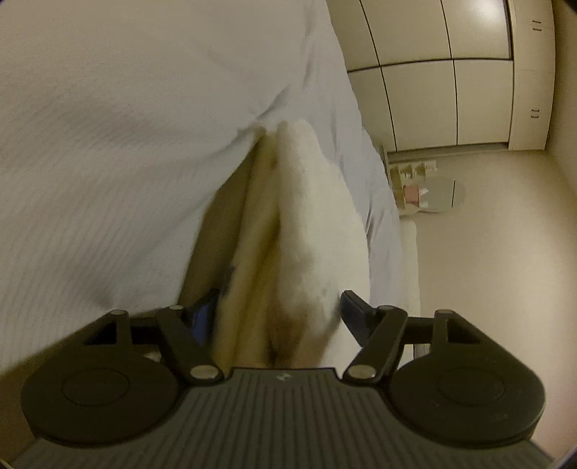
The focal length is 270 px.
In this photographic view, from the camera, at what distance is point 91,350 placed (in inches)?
2.25

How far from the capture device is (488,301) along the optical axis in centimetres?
143.6

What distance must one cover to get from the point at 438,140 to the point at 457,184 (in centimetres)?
46.8

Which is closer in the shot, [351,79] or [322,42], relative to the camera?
[322,42]

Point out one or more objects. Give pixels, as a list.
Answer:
- cream fleecy garment (310, 216)

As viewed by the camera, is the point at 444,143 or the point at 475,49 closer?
the point at 475,49

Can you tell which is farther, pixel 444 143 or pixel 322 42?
pixel 444 143

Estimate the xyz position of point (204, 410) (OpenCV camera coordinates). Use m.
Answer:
(-0.018, 0.040, 0.048)

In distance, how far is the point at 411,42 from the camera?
1524 millimetres

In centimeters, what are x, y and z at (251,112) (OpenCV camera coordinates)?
(-2.9, -10.0, 21.0)

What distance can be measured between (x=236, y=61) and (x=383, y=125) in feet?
7.57

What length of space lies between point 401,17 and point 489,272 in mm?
2008

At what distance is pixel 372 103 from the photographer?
6.641 feet

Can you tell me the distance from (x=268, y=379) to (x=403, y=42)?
229.9cm

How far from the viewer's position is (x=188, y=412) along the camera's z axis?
4.6cm

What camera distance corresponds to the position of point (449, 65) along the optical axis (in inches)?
61.36

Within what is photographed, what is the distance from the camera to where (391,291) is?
3.050ft

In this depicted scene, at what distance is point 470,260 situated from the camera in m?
1.63
